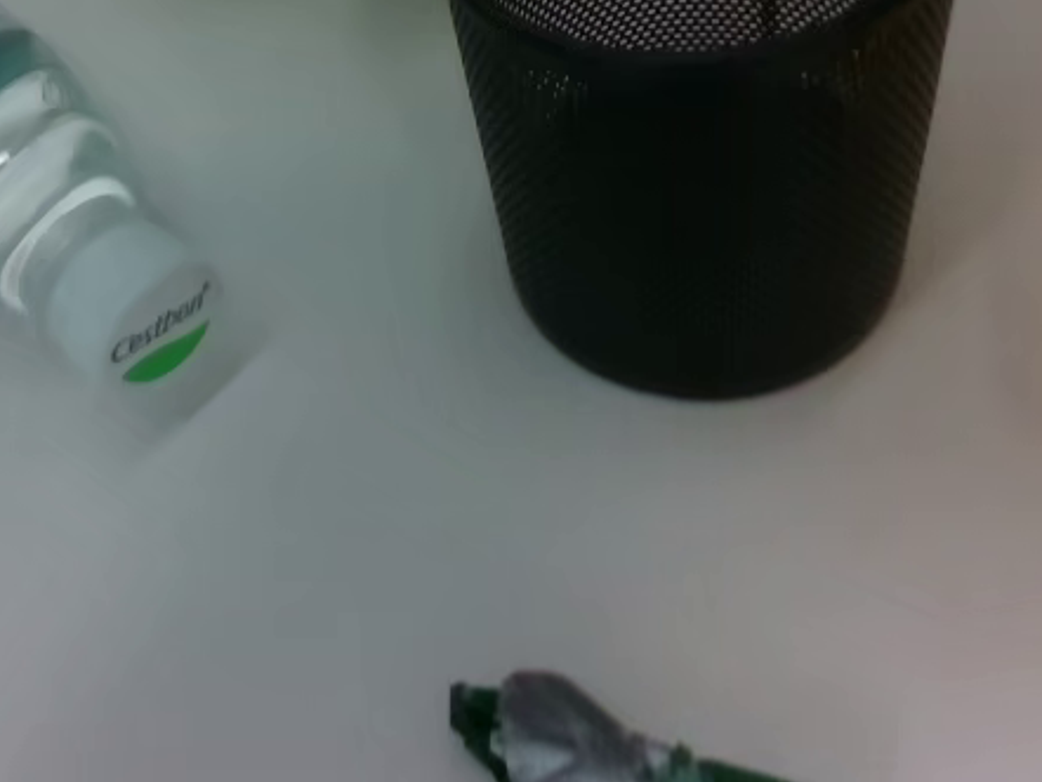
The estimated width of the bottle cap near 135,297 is 3.1cm.
